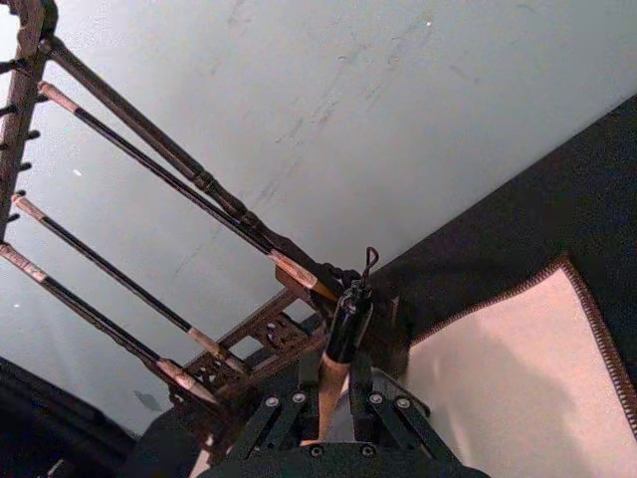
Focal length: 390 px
From the camera, how far is the handle near (x=333, y=368)? No need to be exact.
About 15 centimetres
Between the spot at pixel (x=564, y=418) and the spot at pixel (x=131, y=168), how much farther out is the latter? No need to be exact.
About 31 centimetres
If I'm looking through this camera, how far away is the spot at pixel (x=112, y=294)? No need to be exact.
About 66 centimetres
The spot at pixel (x=358, y=23) is how far from the camera? No need to be exact.
About 33 centimetres
The spot at pixel (x=86, y=356) is how far from the camera? No need to be exact.
About 81 centimetres
